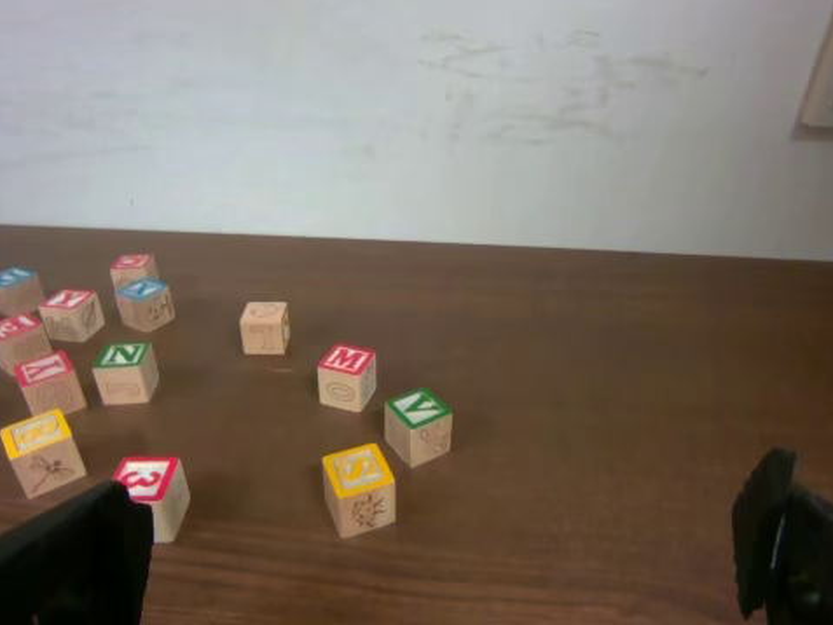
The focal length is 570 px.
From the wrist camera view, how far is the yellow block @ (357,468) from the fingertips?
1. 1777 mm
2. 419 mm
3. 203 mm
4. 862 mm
3
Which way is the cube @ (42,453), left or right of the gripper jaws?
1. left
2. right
1
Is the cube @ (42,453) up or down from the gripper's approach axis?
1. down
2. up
1
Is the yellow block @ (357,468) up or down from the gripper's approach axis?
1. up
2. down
2
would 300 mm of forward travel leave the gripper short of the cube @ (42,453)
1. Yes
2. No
2
